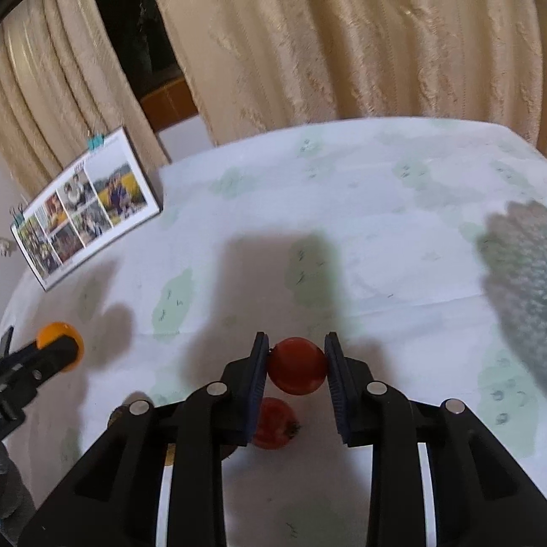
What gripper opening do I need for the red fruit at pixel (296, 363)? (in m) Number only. 0.027
